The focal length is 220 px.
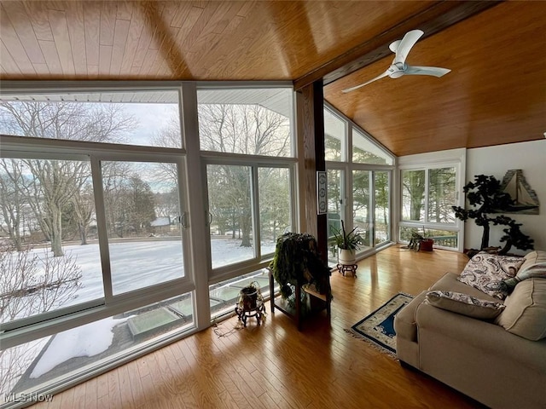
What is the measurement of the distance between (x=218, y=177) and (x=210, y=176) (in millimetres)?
106

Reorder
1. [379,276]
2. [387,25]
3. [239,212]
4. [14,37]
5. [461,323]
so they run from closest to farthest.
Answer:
[14,37] → [461,323] → [387,25] → [239,212] → [379,276]

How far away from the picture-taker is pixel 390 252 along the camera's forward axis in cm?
492

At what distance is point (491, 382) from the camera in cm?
138

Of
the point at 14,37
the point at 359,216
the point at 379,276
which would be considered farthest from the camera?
the point at 359,216

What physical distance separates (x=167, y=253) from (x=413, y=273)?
12.7ft

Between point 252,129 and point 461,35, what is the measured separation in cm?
231

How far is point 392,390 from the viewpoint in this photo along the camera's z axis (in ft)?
5.39

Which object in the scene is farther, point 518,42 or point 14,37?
point 518,42

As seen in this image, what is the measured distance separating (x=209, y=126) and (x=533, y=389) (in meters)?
3.25

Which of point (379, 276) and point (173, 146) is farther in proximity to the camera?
point (379, 276)

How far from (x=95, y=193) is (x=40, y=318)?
105 centimetres

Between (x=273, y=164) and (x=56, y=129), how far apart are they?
2156 mm

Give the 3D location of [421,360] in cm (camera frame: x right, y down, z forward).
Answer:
(115, 120, 169)

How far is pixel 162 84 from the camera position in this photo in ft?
7.23

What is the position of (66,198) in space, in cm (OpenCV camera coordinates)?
(-171, -5, 181)

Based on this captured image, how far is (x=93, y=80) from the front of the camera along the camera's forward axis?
6.24ft

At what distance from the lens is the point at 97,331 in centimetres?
201

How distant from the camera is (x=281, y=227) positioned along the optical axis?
325 cm

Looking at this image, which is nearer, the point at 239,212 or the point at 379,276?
the point at 239,212

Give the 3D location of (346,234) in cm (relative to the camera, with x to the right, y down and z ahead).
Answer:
(139, 57, 412)

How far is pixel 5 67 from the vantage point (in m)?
1.47

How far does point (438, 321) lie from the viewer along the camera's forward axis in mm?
1576
